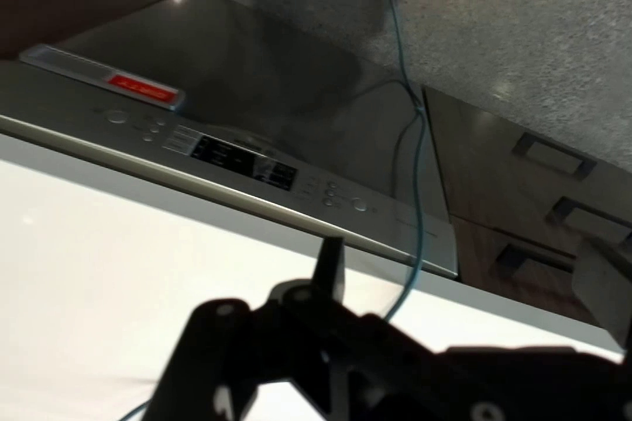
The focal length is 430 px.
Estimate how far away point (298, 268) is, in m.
0.495
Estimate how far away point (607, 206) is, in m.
1.008
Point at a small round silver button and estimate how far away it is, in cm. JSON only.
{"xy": [115, 116], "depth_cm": 49.4}
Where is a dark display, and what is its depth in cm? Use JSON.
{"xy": [214, 151], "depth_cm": 51.5}
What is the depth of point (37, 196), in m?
0.438
